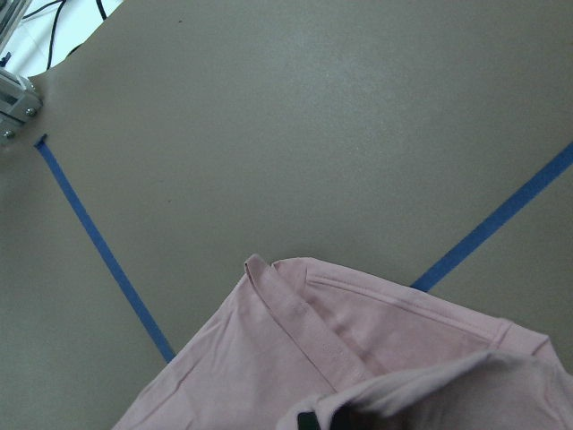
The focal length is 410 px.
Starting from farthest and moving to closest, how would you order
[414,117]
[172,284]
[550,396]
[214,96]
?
[214,96]
[172,284]
[414,117]
[550,396]

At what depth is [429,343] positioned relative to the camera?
0.861ft

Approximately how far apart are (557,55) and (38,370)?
1.544 ft

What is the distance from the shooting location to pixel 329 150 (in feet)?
1.032

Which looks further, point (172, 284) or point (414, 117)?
point (172, 284)

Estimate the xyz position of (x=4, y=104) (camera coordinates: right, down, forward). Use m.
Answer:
(-0.272, -0.105, 0.397)

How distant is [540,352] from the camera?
0.242 m

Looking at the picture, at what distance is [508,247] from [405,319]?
0.260 ft

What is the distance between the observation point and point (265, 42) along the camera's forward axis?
1.174 feet

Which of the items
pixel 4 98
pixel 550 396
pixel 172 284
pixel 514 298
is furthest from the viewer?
pixel 4 98

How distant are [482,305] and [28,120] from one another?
1.474 feet

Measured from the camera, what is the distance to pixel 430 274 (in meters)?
0.272

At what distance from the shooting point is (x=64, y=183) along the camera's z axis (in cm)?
39.4

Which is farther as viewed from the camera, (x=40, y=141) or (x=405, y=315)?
(x=40, y=141)

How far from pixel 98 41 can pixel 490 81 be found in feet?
1.219

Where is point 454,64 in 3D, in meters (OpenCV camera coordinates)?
(0.121, -0.109, 0.300)

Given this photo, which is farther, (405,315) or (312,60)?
(312,60)

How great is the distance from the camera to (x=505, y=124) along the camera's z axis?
27.9 cm

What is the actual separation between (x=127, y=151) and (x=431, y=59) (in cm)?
26.9

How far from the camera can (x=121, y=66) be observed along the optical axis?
0.405 meters

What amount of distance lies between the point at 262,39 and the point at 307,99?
7.6 cm

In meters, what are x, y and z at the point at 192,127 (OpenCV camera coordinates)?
(-0.083, -0.075, 0.361)

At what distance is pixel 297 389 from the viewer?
11.09 inches
